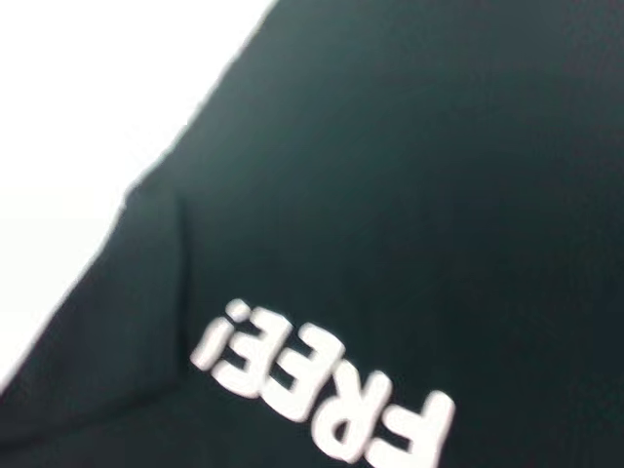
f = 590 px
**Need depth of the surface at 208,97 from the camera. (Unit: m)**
It's 0.576 m away.

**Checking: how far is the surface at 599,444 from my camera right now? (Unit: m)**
Depth: 0.260 m.

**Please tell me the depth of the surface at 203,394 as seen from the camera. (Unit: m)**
The camera is 0.372 m from the surface at 203,394.

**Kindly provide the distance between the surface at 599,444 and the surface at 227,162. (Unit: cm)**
approx 35.2 cm

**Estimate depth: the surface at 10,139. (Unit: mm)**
It's roughly 716 mm from the lens.

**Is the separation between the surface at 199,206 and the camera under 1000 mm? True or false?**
true

